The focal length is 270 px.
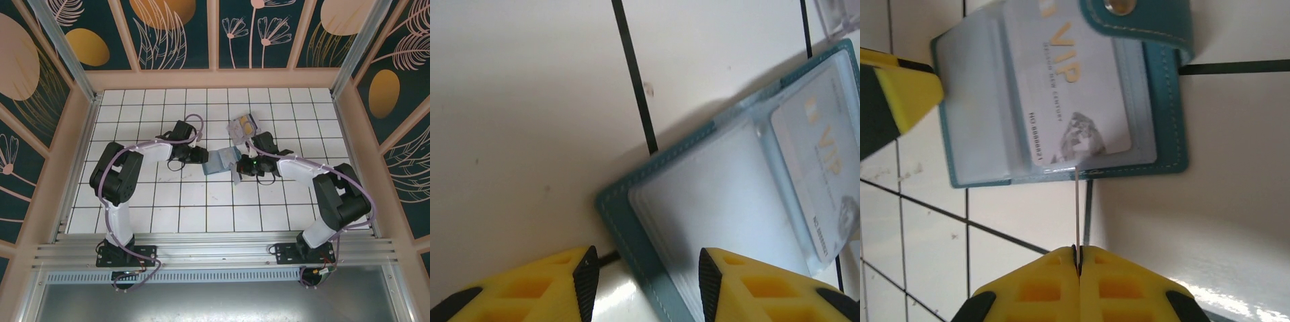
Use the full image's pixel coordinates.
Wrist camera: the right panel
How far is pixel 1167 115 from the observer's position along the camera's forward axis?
112 mm

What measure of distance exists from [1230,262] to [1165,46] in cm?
8.9

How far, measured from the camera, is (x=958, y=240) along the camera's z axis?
0.21 meters

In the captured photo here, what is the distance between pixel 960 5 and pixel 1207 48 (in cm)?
15.6

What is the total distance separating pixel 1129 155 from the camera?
120mm

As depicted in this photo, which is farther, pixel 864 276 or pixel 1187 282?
pixel 864 276

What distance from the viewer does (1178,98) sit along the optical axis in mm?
109

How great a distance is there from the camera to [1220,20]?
0.328 feet

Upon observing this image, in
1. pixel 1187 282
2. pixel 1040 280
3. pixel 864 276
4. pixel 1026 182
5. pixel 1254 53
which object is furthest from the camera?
pixel 864 276

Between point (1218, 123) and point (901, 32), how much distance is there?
0.803 ft

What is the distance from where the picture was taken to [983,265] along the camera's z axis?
19.2cm

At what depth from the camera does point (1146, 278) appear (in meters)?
0.07

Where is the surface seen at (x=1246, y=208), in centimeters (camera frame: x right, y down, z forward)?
(6.5, 1.8, 10.2)

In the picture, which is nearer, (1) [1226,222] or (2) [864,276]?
(1) [1226,222]

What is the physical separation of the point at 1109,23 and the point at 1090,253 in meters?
0.07

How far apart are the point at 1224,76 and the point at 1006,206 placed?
0.448 ft

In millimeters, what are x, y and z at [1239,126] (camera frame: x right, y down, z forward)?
(61, -13, 100)

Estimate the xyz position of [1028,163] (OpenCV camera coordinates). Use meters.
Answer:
(-0.025, 0.001, 0.148)

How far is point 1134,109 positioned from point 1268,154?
0.175 ft

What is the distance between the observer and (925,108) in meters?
0.16

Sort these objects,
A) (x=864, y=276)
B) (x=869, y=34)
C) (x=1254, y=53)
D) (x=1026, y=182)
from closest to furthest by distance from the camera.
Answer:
(x=1254, y=53) → (x=1026, y=182) → (x=869, y=34) → (x=864, y=276)

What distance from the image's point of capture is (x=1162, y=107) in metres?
0.11

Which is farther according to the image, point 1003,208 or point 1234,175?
point 1003,208
